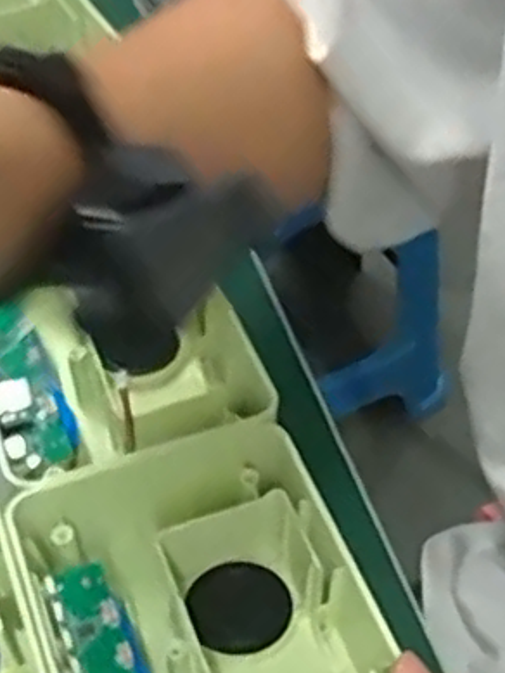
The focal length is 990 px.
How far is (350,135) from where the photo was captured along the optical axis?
0.384 metres

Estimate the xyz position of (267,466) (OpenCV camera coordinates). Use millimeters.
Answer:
(6, 49, 372)

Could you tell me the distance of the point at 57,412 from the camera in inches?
15.44

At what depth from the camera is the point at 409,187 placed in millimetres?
399

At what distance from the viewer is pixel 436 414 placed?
1341 mm

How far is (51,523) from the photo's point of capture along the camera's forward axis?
351 mm

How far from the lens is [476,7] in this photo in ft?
1.079

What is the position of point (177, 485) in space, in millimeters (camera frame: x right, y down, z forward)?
(-28, 56, 371)

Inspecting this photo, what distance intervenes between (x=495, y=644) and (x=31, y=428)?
0.247 m

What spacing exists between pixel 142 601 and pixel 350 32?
0.698 ft

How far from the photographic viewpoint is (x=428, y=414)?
1.333m

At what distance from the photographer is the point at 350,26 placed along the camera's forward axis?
34.3 cm

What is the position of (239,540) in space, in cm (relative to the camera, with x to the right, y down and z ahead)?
(-0.5, 7.8, 37.2)

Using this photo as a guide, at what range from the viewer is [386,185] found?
0.397 meters

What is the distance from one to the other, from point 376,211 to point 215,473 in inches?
4.81
